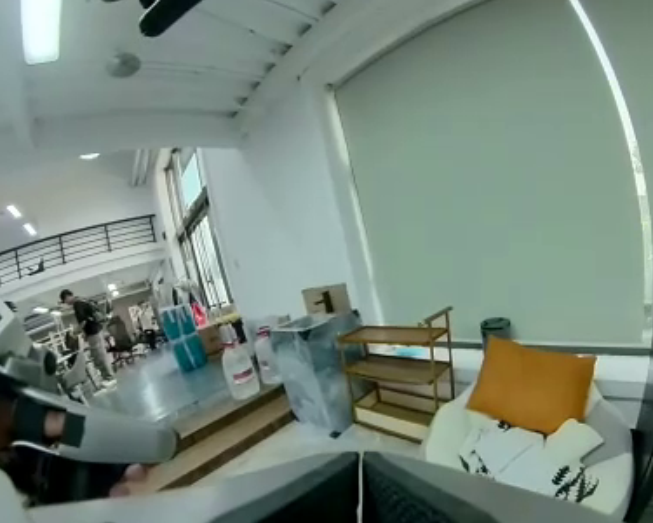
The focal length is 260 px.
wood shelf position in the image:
(396, 361)
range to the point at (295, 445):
5.0 feet
